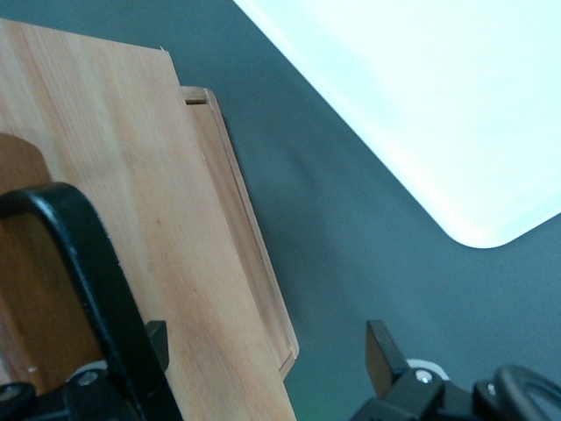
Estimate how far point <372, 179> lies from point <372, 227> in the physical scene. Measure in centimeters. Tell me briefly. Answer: The distance of point <372, 227> from point <372, 179> is about 5.0 centimeters.
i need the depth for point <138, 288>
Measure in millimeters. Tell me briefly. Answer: From the viewpoint of this photo, point <138, 288> is 158 millimeters away.
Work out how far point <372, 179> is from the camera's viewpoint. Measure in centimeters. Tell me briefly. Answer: The distance from the camera to point <372, 179> is 32.9 centimeters.
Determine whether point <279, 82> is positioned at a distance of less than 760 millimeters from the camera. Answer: Yes
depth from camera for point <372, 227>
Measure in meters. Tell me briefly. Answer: Point <372, 227> lies at roughly 0.342 meters from the camera.
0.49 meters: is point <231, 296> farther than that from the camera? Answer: No
